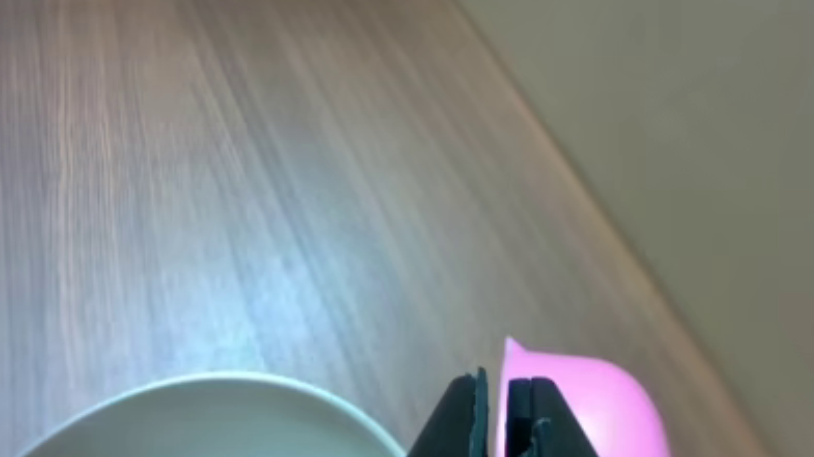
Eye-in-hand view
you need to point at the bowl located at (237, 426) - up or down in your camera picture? down
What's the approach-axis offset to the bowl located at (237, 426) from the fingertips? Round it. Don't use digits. fourteen centimetres
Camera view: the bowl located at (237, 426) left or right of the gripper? left
